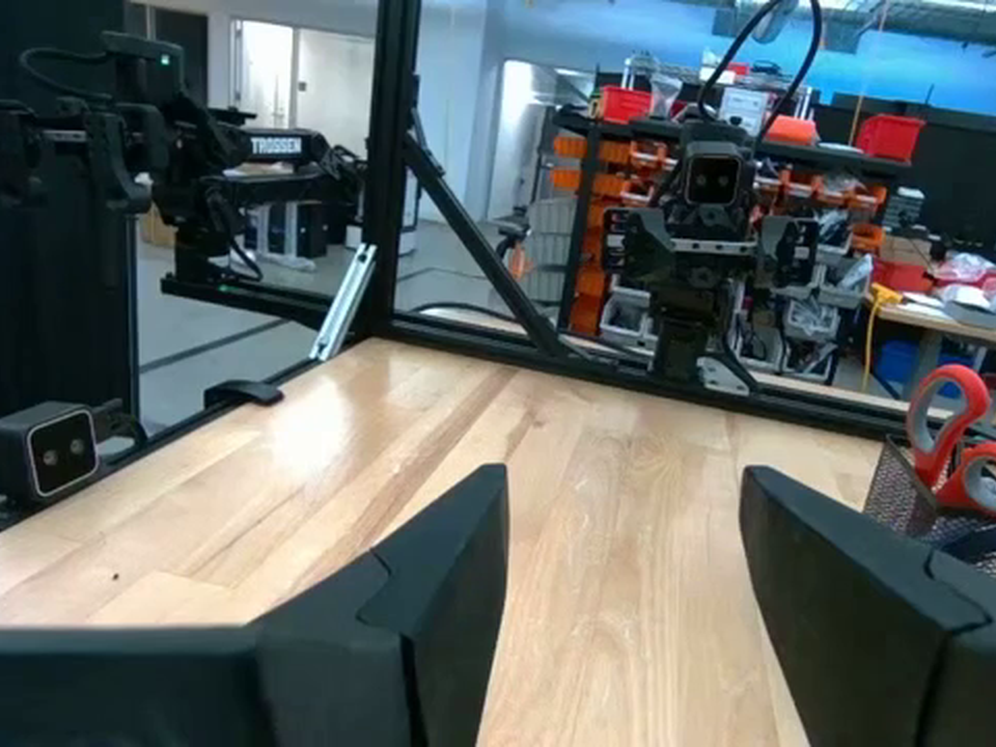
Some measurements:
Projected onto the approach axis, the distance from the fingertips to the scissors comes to 7.8 inches.
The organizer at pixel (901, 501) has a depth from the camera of 15.6 inches.
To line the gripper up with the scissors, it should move 7.8 inches right and 4.6 inches down.
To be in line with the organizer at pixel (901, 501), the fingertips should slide 7.6 inches right.
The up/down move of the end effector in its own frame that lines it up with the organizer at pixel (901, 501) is 6.0 inches down.
